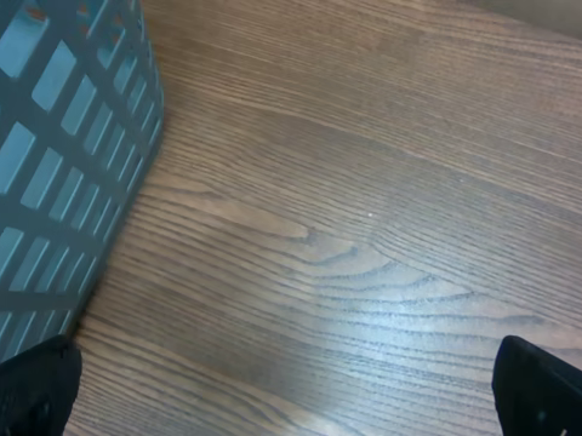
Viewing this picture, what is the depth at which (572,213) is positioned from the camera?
32.1 cm

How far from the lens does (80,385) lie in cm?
8.8

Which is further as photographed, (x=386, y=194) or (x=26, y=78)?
(x=386, y=194)

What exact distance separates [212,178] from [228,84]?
88mm

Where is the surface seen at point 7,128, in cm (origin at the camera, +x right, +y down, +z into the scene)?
(-10.0, -3.1, 13.5)

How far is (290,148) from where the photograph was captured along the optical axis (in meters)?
0.327

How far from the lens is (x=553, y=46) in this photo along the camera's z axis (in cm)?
36.2

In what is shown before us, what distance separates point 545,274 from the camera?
30.7cm

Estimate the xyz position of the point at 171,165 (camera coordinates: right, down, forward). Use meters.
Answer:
(-0.098, -0.043, 0.319)

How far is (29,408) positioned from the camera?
0.072 m

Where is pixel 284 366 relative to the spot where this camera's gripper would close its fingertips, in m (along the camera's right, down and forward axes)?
(-0.002, 0.073, 0.188)

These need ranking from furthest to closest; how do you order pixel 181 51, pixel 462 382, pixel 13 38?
pixel 181 51
pixel 462 382
pixel 13 38

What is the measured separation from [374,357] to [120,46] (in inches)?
10.00

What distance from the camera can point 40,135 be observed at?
153 millimetres

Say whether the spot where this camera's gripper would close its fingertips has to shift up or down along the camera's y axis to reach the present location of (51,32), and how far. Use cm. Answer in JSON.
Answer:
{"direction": "up", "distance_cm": 10.2}

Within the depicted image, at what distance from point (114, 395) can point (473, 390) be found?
0.256m

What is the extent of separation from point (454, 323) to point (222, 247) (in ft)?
0.601

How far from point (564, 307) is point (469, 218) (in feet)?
0.311

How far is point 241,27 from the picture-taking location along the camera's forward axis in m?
0.357

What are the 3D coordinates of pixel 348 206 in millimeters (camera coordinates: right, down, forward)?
(45, -9, 316)

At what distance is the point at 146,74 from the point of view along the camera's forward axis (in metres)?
0.232

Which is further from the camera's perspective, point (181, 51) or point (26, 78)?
point (181, 51)

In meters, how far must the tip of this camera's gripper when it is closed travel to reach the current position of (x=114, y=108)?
0.169

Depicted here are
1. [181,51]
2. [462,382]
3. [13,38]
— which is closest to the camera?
[13,38]

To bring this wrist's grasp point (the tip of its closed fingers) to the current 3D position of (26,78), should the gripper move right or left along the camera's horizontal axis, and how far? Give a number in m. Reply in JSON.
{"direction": "left", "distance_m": 0.090}

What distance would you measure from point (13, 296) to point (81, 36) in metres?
0.117

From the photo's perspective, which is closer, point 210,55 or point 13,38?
point 13,38
